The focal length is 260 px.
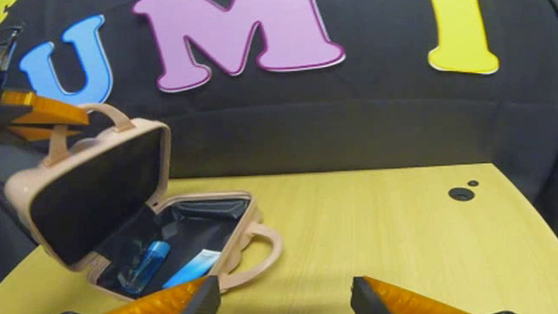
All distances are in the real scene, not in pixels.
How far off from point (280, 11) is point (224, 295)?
1.756ft

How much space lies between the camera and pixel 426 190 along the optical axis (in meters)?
0.48

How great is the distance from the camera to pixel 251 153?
601 millimetres

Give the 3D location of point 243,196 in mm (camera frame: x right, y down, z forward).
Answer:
(-67, 82, 473)

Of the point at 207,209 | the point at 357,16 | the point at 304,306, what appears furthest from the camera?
the point at 207,209

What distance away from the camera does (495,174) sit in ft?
1.54

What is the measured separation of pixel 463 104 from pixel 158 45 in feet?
2.14

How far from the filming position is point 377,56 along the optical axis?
419mm

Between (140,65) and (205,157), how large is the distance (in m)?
0.31

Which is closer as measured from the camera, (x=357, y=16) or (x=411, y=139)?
(x=357, y=16)

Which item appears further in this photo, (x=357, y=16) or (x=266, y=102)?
(x=266, y=102)

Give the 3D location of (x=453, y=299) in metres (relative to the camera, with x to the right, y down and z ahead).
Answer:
(0.235, 0.199, 0.225)

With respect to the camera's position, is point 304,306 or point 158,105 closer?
point 304,306

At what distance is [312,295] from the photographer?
11.70 inches

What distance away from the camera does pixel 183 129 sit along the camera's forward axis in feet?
1.89

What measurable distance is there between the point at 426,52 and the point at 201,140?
1.762 ft

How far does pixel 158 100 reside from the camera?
1.737ft

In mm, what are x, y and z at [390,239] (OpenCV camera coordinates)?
(181, 145, 371)

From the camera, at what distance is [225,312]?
286 mm

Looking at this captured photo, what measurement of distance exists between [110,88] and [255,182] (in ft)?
1.54

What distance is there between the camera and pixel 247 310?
0.29m

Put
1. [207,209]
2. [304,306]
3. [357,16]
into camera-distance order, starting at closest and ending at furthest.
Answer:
[304,306] → [357,16] → [207,209]

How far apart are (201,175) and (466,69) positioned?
710 mm
